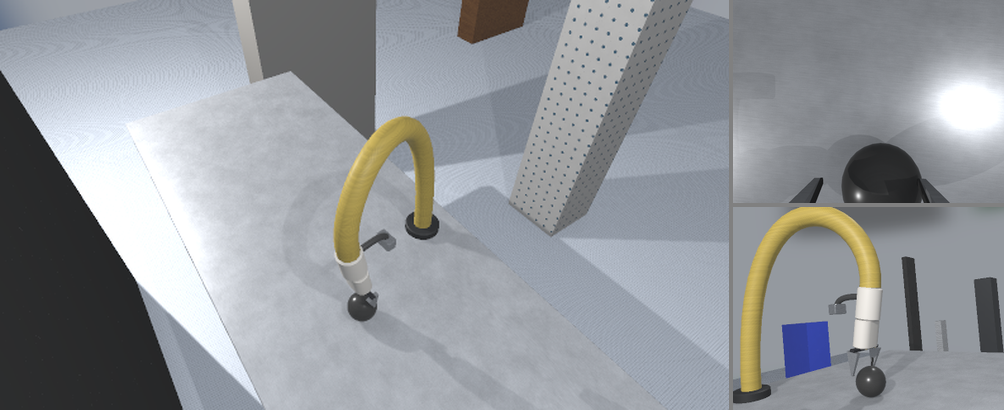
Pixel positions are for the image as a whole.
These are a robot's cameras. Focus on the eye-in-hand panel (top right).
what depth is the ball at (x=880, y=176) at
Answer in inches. Around 4.8 in
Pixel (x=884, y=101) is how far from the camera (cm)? Around 18.2 cm
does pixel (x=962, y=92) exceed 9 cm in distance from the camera Yep
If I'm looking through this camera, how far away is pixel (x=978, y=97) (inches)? Around 7.1 in
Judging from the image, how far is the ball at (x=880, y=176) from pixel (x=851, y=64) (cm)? Around 11.0 cm
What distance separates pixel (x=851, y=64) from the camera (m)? Around 0.183 m
